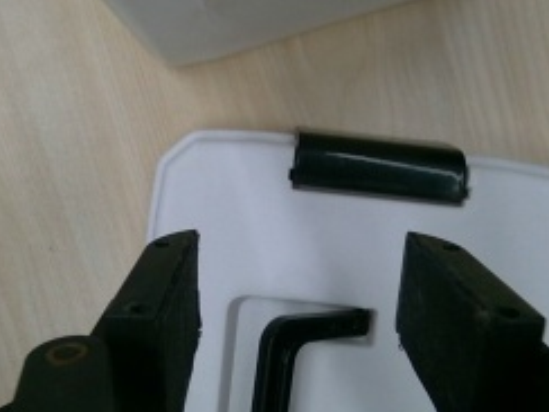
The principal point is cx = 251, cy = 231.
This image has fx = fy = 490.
Estimate the offset from the camera to the latch in cm, expressed along x right, y down, z forward.
4.9, -2.5, 18.9

What is the position of the handle in cm, measured from the camera along the axes x right, y down, z forward?
1.4, 5.9, 18.9

